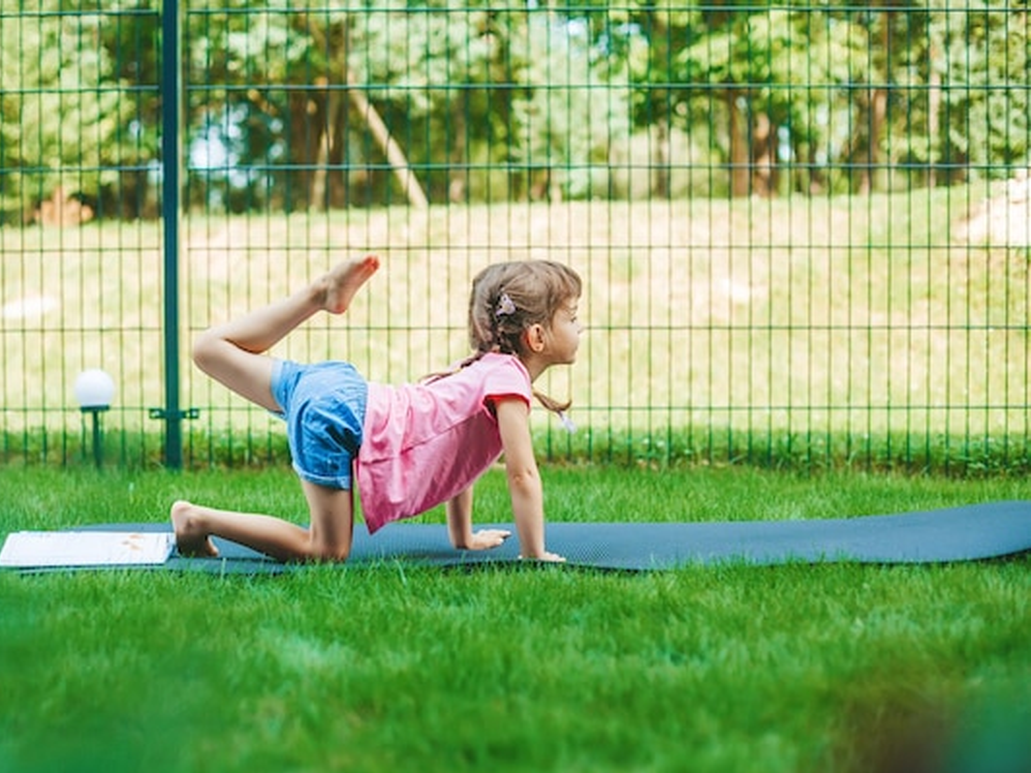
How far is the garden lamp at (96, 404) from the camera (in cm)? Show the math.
Opposite edges: (109, 375), (94, 465)
Real span ~ 31.3 cm
Apparent span = sqrt((109 - 94)**2 + (465 - 375)**2) = 91 px
Focal length ~ 1390 px
Distance = focal length * real span / apparent span = 1390 * 31.3 / 91 = 478.1 cm
